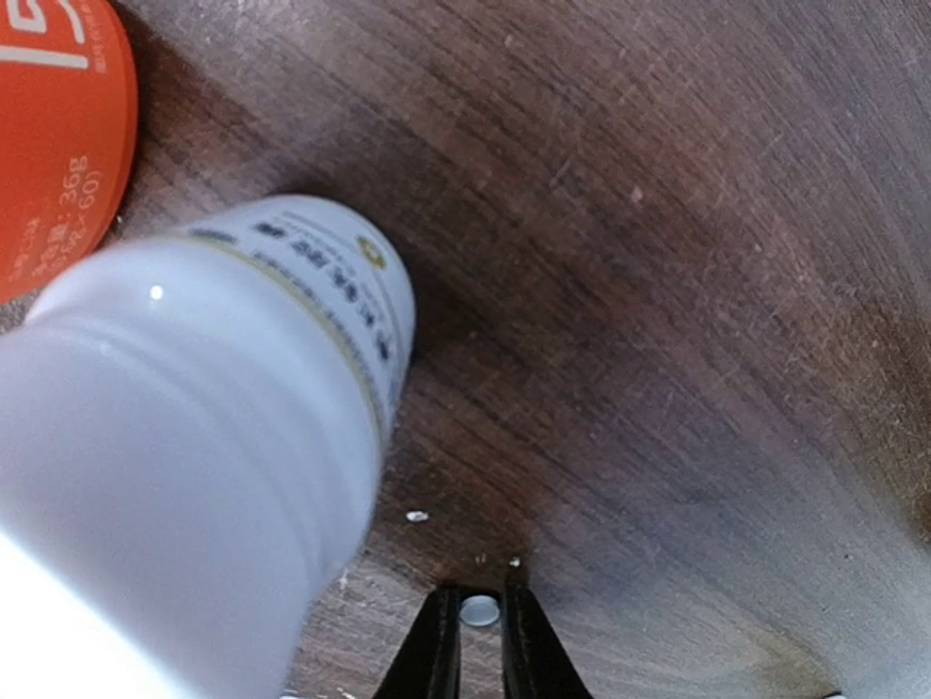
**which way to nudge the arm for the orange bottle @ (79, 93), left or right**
Left

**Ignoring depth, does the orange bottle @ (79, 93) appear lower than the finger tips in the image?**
No

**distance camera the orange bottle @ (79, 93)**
About 4.2 cm

